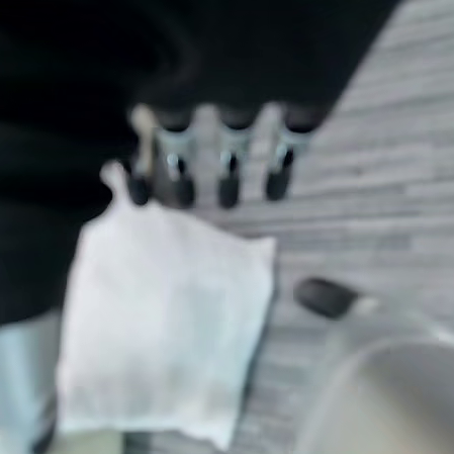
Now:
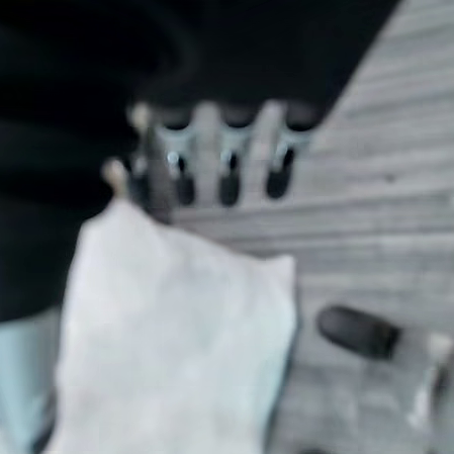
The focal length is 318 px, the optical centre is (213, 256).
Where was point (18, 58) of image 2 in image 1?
on the gripper
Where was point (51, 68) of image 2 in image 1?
on the gripper
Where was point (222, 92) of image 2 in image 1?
on the gripper
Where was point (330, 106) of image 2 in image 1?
on the gripper
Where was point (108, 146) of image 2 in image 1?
on the gripper
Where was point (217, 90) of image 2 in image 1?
on the gripper
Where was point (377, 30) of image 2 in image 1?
on the gripper
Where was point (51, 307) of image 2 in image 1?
on the gripper
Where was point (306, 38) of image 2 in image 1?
on the gripper
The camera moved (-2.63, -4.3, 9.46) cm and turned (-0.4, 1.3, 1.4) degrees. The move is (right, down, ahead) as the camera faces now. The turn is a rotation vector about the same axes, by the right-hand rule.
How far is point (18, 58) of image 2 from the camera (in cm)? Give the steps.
In image 1: it moves with the camera, so can't triangulate
Estimated depth ≈ 4.8 cm
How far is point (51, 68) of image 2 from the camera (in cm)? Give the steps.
In image 1: it moves with the camera, so can't triangulate
Estimated depth ≈ 5.1 cm
